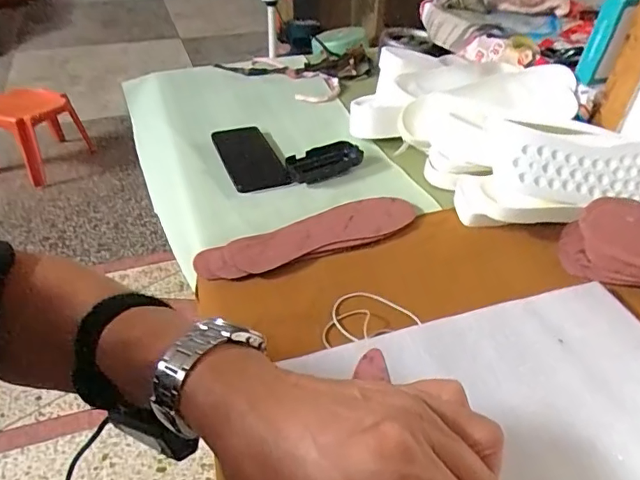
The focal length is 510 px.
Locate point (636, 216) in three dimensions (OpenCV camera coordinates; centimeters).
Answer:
(31.0, -2.3, 51.2)

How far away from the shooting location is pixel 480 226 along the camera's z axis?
632mm

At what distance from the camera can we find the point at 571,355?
0.474 m

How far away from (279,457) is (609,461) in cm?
30.8

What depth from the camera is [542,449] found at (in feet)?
1.341

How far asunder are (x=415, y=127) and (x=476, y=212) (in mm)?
170

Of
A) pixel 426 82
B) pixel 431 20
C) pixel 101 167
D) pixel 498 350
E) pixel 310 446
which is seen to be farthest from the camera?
pixel 101 167

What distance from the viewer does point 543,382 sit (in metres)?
0.453

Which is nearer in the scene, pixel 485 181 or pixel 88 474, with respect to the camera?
pixel 485 181

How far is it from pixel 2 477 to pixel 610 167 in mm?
1258

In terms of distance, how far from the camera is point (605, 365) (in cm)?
46.7

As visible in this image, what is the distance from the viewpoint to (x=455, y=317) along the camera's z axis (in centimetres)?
49.8

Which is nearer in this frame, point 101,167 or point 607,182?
point 607,182

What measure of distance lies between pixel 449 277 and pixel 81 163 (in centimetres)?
187.6

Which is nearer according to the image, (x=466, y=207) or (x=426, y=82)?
(x=466, y=207)

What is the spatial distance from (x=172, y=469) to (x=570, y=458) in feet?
2.996

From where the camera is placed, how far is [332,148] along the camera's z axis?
73.2 cm

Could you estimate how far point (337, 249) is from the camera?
593 mm

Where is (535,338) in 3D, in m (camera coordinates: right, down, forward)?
(0.201, 0.092, 0.485)

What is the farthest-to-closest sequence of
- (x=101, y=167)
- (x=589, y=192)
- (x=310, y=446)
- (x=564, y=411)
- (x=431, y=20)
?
(x=101, y=167) > (x=431, y=20) > (x=589, y=192) > (x=564, y=411) > (x=310, y=446)

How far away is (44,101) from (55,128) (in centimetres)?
45.0

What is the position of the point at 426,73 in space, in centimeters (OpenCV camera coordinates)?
(16.9, -26.6, 81.7)

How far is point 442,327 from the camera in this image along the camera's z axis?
49.0 cm
